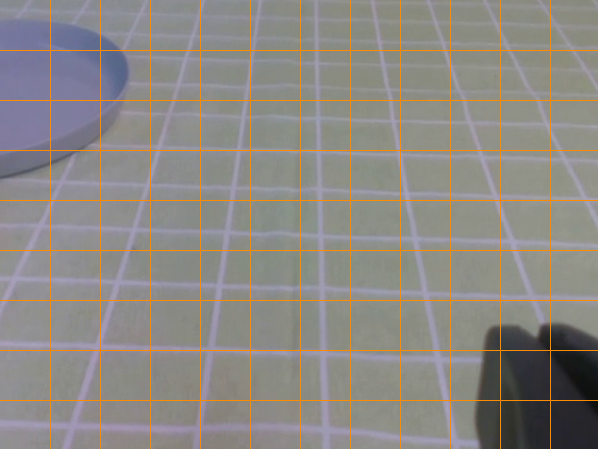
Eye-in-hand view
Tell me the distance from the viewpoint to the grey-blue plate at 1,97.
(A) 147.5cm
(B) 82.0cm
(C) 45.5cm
C
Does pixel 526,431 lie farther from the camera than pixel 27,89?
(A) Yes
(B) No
B
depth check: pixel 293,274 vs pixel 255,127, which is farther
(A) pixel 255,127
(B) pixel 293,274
A
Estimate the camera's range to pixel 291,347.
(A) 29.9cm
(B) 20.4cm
A
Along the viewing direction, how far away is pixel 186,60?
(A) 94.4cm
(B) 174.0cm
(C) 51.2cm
C
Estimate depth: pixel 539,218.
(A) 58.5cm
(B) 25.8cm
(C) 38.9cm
C
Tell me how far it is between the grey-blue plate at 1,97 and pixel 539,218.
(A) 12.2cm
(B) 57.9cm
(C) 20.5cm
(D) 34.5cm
D
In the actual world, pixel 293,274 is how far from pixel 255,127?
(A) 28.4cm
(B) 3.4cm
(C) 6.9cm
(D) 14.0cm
D
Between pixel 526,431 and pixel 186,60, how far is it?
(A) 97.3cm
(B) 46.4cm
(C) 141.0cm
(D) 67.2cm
B
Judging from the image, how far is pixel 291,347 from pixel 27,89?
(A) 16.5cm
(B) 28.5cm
B
